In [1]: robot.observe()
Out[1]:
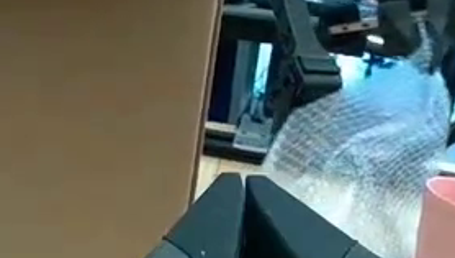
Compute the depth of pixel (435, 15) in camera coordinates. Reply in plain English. From the viewpoint of this photo, pixel (435, 15) is 51.2 centimeters away.
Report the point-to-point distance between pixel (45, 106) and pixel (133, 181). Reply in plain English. A straight line from pixel (45, 106) to pixel (133, 181) would be 5.8 centimeters long.
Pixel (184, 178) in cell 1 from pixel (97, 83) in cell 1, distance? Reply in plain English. As the crow flies, pixel (184, 178) in cell 1 to pixel (97, 83) in cell 1 is 6.5 centimeters.
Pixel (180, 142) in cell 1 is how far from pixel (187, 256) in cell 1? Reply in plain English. The distance of pixel (187, 256) in cell 1 from pixel (180, 142) in cell 1 is about 19.7 centimeters.
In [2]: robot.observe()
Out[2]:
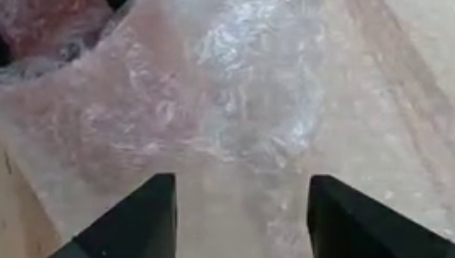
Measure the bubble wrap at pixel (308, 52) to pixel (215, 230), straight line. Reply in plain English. The direct distance between the bubble wrap at pixel (308, 52) and pixel (215, 230) works out to 10.6 centimeters.
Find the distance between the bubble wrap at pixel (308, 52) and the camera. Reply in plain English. The distance from the camera to the bubble wrap at pixel (308, 52) is 28.4 centimeters.
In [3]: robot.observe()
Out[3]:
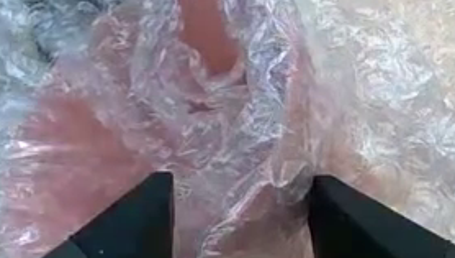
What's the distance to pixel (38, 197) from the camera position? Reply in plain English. In this image, the depth of pixel (38, 197) is roughly 12.5 centimeters.
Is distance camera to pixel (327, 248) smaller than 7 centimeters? no
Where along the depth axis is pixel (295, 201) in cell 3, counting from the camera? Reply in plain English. The picture puts pixel (295, 201) in cell 3 at a depth of 10.8 centimeters.
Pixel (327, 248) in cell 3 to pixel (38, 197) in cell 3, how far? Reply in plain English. The direct distance between pixel (327, 248) in cell 3 and pixel (38, 197) in cell 3 works out to 6.9 centimeters.
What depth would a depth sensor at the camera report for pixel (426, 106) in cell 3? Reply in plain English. Pixel (426, 106) in cell 3 appears at a camera distance of 19.8 centimeters.
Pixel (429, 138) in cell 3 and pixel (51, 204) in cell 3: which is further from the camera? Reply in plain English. Between pixel (429, 138) in cell 3 and pixel (51, 204) in cell 3, the one lying at greater depth is pixel (429, 138) in cell 3.
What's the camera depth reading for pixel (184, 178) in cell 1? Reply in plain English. Along the camera's viewing axis, pixel (184, 178) in cell 1 is 27.1 centimeters out.
